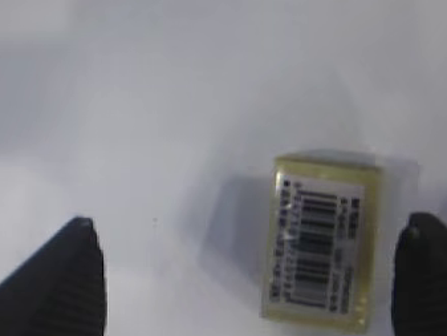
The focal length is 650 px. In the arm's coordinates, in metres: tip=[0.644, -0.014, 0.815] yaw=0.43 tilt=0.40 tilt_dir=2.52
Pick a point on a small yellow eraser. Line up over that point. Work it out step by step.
Small yellow eraser: at (320, 234)
Where the gripper would land: (260, 206)
Error right in the image ≈ 0.014 m
Error up in the image ≈ -0.001 m
Image right, in the arm's axes = (cos(yaw), sin(yaw)) = (cos(0.43), sin(0.43)) = (0.909, 0.417)
Image up, in the arm's axes = (-sin(yaw), cos(yaw)) = (-0.417, 0.909)
Move = error right · image right + error up · image up = 0.014 · (0.909, 0.417) + (-0.001) · (-0.417, 0.909) = (0.013, 0.005) m
Goal = tip + move = (0.644, -0.014) + (0.013, 0.005) = (0.657, -0.009) m
Length of the move = √(0.013² + 0.005²) = 0.014 m
Lined up before the move (within 0.02 m)? 0.014 < 0.02, so yes
